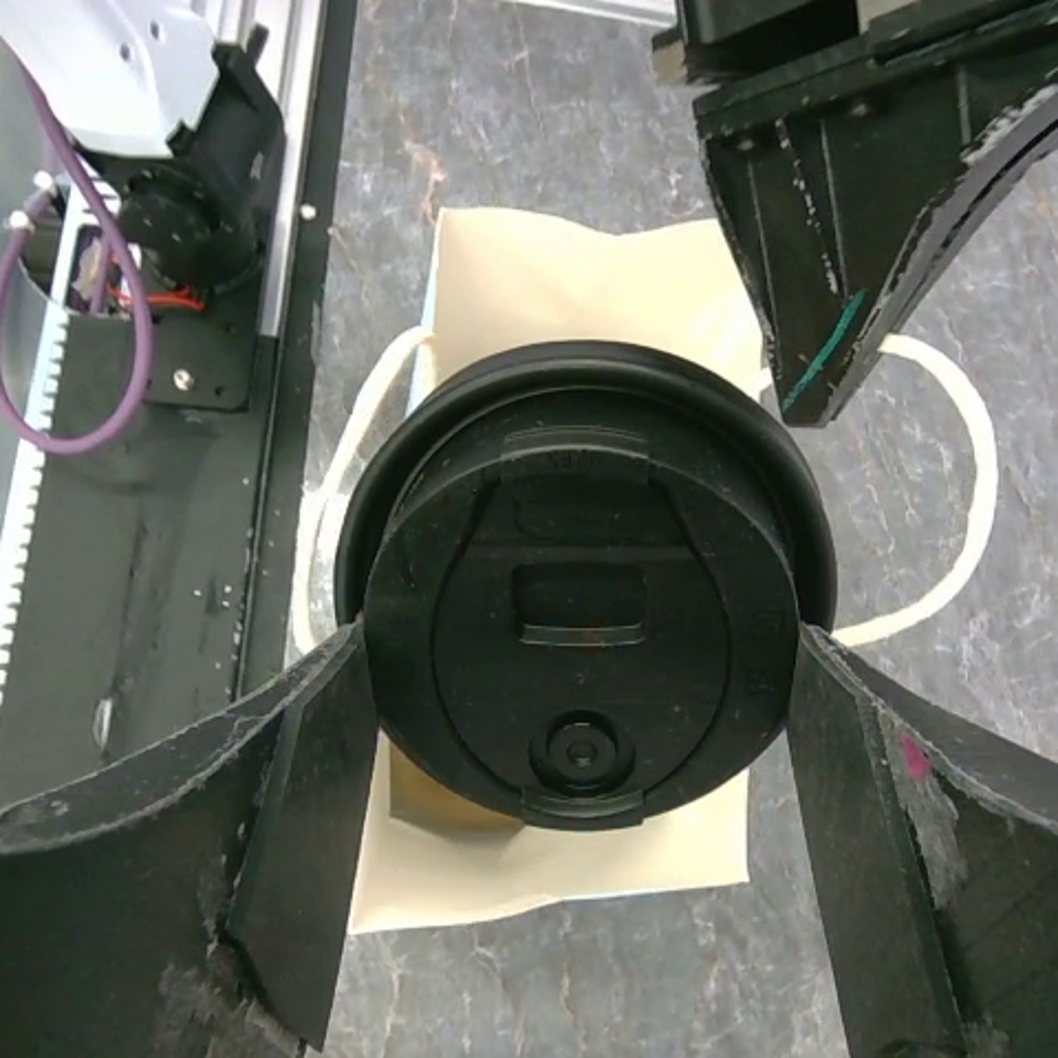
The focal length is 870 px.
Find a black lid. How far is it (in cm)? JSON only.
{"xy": [587, 560], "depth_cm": 13.2}
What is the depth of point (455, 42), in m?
0.594
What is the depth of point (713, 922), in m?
0.500
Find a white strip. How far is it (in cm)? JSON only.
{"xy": [904, 347], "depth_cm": 22.0}
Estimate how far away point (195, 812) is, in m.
0.079
